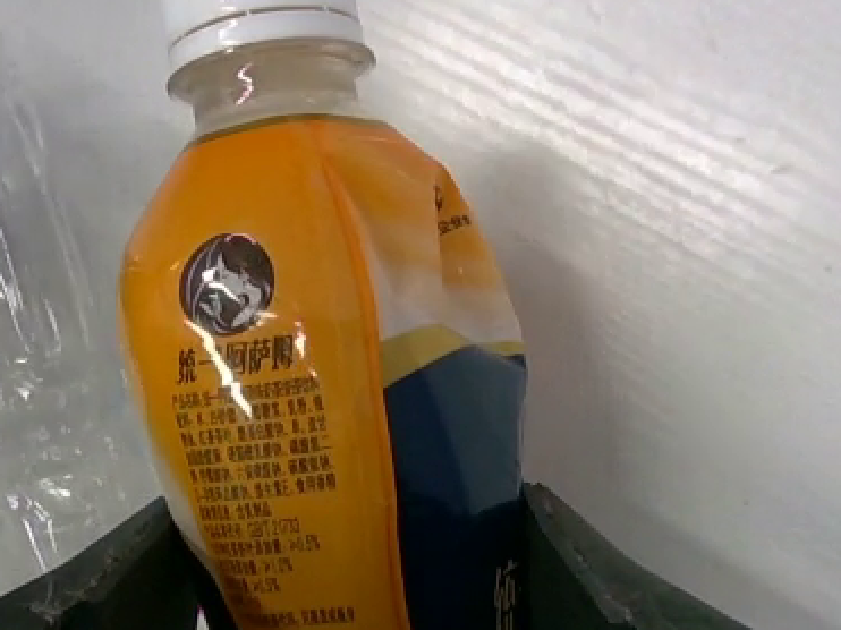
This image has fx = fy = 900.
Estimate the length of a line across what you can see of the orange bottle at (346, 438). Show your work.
Real size ≈ 5.2 cm
Endpoints: (166, 484), (525, 393)
Apparent size = √((525 − 166)² + (484 − 393)²) = 370 px
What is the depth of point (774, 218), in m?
0.172
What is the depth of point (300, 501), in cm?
11.2
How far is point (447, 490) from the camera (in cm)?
11.6
